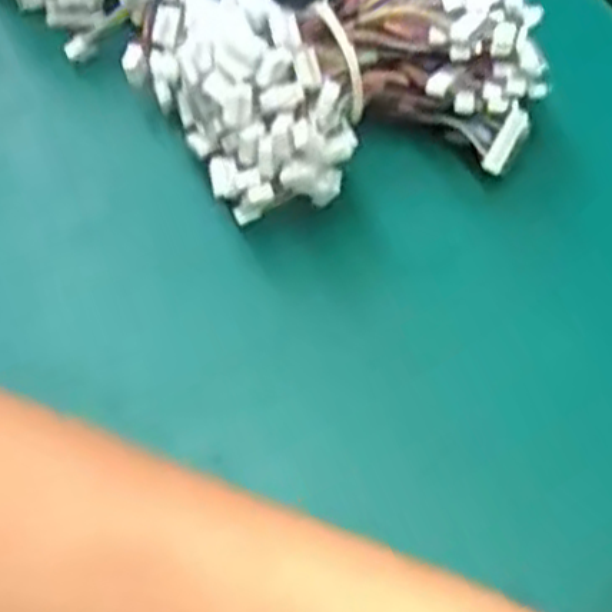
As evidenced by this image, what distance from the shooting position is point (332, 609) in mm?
220

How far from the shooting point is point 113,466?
0.24m

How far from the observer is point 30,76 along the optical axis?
15.00 inches

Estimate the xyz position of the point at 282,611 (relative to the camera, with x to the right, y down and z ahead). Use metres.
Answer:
(-0.005, 0.066, 0.220)

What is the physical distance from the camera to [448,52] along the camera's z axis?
1.059ft

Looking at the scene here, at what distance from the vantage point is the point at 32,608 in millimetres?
230

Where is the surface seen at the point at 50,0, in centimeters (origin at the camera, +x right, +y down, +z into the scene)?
(-9.4, -11.2, 38.0)

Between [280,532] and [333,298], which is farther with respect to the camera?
[333,298]

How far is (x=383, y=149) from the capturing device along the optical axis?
34.9cm

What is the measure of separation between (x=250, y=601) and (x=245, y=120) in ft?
0.50

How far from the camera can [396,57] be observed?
33.7cm

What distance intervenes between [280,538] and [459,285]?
0.455ft

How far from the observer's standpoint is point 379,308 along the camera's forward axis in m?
0.34

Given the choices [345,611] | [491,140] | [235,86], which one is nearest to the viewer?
[345,611]

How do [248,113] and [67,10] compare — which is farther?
[67,10]

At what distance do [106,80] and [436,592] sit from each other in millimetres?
228

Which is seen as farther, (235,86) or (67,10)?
(67,10)

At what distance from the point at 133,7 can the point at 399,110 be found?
0.10 m

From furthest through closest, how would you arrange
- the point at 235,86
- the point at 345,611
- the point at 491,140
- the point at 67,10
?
the point at 67,10
the point at 491,140
the point at 235,86
the point at 345,611

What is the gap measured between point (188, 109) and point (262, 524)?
0.17 m

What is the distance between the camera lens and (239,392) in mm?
349

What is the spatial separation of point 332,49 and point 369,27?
0.046ft

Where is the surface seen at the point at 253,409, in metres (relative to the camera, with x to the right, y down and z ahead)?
(-0.018, 0.035, 0.347)
